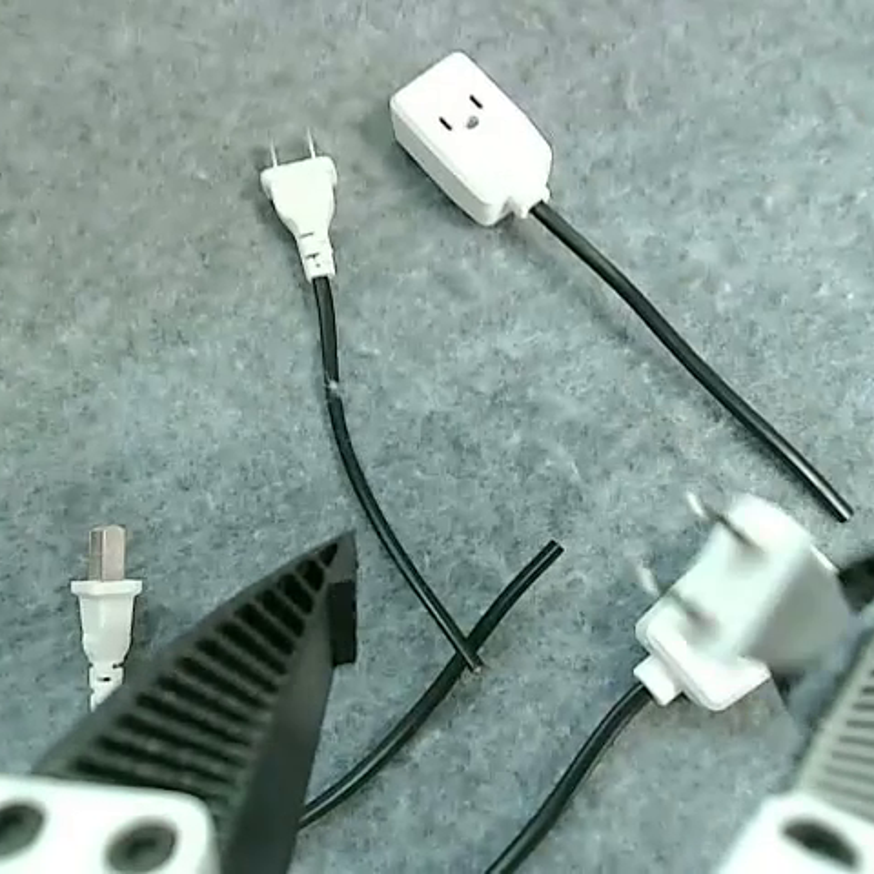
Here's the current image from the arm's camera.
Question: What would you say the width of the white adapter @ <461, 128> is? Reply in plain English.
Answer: 3.1 cm wide.

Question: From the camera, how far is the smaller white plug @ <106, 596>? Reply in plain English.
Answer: Its depth is about 22.6 cm.

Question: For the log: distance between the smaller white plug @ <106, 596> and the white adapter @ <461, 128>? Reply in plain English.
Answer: That's roughly 17.1 cm.

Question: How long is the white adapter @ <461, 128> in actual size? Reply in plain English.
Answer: It measures roughly 5.4 cm.

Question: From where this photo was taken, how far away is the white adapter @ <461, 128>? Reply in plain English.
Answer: Somewhere near 24.9 cm.

